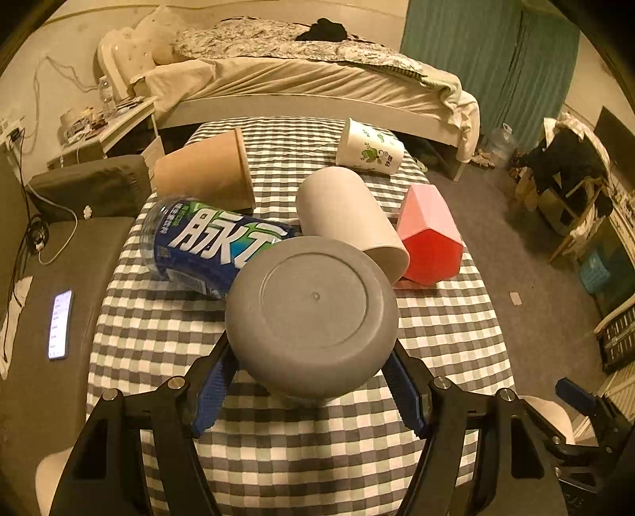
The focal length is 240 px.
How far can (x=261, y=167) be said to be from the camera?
30.2 cm

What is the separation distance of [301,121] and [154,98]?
97.2 cm

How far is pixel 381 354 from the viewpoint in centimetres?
8.2

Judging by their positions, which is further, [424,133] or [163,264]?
[424,133]

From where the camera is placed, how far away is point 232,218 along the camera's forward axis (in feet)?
0.494

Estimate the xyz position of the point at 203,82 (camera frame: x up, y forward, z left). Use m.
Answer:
(0.927, 0.849, 0.514)

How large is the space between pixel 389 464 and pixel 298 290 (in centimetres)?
14.8

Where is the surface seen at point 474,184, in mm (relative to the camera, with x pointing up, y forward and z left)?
(636, 1401, -1210)

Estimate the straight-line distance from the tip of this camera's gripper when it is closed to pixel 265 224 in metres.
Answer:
0.072

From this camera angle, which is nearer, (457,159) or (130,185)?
(130,185)

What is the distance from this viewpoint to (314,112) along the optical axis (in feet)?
3.370

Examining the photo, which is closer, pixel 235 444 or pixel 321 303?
pixel 321 303

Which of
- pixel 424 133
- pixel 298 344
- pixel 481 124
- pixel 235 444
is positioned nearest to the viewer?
pixel 298 344

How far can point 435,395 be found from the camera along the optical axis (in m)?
0.069

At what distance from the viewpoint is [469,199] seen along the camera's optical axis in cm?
126.4

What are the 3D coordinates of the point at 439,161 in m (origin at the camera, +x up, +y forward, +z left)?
(0.773, 1.416, -0.924)

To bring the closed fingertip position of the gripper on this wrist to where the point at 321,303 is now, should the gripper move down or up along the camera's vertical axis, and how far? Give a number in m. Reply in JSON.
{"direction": "up", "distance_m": 0.024}

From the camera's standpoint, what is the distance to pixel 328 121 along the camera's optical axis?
0.420 metres

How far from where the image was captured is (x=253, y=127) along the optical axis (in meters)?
0.379

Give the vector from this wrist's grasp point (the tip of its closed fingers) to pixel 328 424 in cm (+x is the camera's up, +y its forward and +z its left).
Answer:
(-7.0, 1.3, -1.4)

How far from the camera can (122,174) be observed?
0.449 meters

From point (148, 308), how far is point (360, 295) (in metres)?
0.181

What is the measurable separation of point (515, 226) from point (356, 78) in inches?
54.08

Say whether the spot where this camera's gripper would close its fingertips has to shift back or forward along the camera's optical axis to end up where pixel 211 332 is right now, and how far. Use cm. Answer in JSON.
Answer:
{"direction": "forward", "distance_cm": 4.3}

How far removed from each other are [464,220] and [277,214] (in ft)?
4.156

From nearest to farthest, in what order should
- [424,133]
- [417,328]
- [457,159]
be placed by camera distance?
[417,328] → [424,133] → [457,159]
